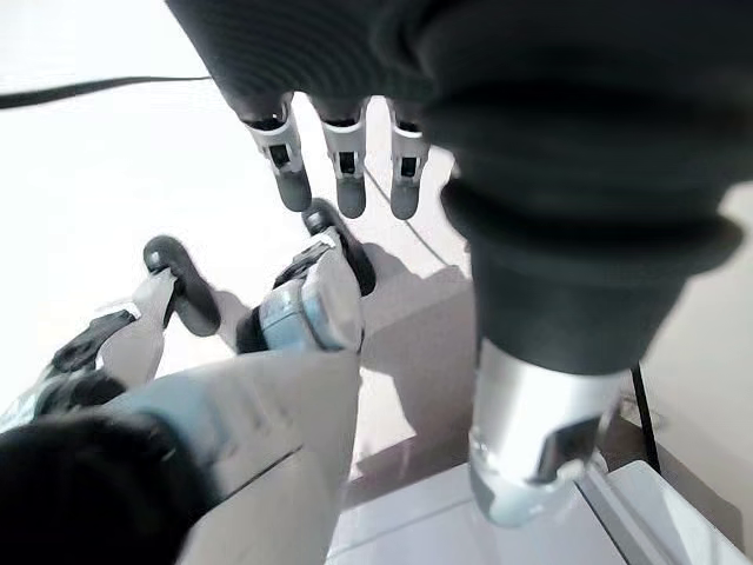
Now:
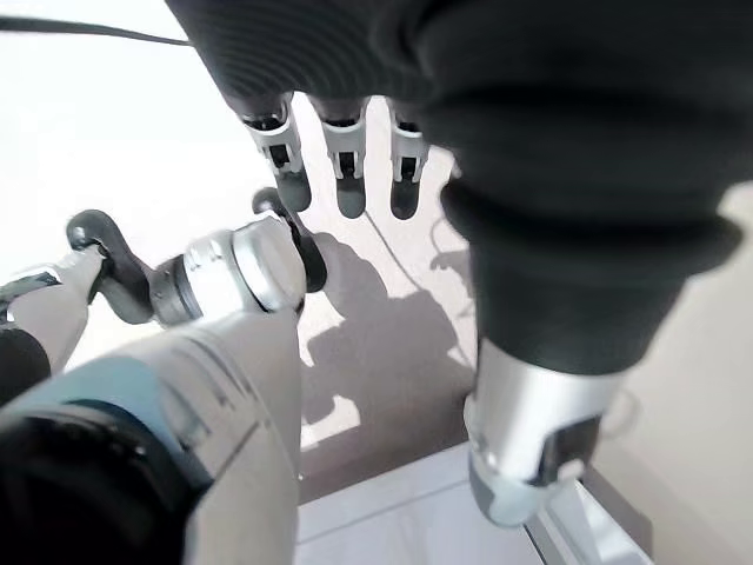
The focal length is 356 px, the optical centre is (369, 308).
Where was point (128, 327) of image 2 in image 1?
[198, 340]
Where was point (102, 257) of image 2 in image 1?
[175, 278]
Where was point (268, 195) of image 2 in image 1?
[317, 206]
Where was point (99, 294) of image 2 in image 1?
[173, 314]
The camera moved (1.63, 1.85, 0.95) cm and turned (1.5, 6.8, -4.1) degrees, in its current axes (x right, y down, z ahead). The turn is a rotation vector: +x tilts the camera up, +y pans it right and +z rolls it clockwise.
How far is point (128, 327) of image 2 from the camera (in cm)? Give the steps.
Same point in image 1: (198, 340)
Lens distortion: small
Corrected for the turn = (198, 340) rotated by (-1.5, -6.8, 4.1) degrees = (140, 337)
Parallax in x = 140 - 128 = 12 px
Pixels from centre = 140 - 369 = -229 px
Depth = (focal length * move right - pixels from centre * move ahead) / parallax = (356 * 1.63 - (-229) * 0.95) / 12 = (580.28 - (-217.55)) / 12 = 797.83 / 12 = 66.5 cm
